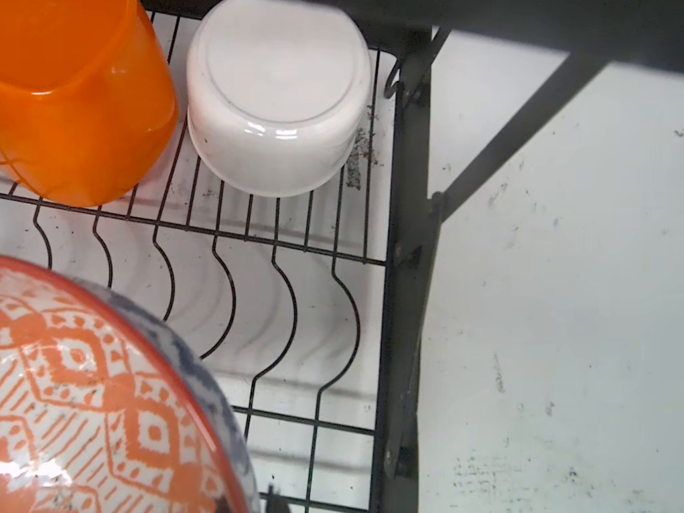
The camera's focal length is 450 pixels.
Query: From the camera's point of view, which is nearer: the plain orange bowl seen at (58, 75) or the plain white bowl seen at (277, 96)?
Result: plain orange bowl
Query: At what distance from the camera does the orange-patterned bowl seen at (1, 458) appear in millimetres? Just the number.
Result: 115
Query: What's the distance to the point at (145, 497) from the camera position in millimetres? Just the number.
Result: 120
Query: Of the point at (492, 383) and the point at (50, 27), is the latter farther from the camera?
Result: no
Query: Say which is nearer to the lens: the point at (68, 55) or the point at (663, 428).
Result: point at (68, 55)
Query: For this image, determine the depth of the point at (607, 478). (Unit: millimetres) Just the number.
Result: 292
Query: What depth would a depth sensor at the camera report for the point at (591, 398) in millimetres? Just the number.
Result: 306
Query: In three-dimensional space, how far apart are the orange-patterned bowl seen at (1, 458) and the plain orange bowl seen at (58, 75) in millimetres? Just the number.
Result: 149
